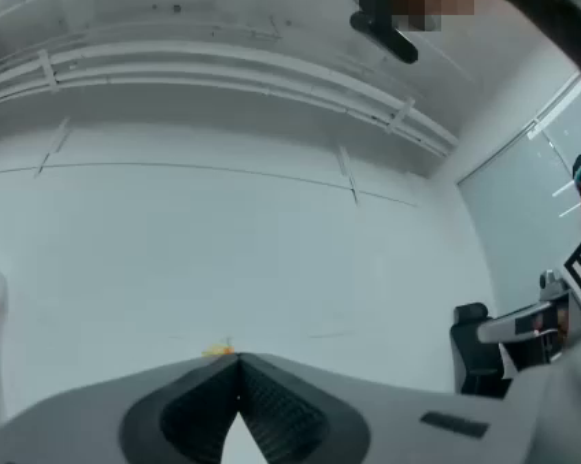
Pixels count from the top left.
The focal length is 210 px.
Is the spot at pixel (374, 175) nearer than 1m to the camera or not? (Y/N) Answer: N.
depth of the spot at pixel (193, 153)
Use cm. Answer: 127cm.
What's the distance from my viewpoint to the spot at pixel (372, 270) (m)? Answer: 1.40m.
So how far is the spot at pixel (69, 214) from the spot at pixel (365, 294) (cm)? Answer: 187cm.
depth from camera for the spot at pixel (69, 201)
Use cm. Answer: 78cm.
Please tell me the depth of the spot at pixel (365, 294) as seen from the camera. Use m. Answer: 1.29m.
